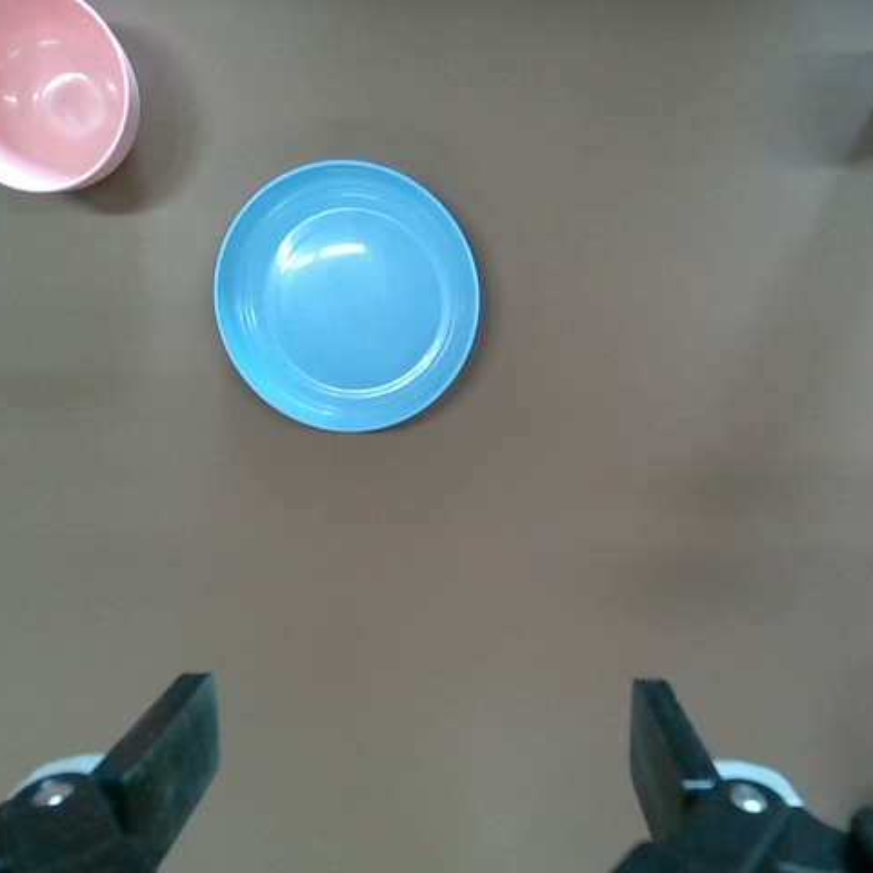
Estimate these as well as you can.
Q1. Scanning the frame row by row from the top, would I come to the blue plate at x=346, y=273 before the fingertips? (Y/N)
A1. Y.

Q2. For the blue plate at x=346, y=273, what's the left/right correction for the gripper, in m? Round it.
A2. Roughly 0.09 m to the left.

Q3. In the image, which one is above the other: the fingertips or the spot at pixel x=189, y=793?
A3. In the image, the fingertips are above the spot at pixel x=189, y=793.

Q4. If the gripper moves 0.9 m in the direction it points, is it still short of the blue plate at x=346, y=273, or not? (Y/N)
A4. N

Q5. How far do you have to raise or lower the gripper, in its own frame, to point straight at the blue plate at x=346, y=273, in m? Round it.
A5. Shift 0.14 m up.

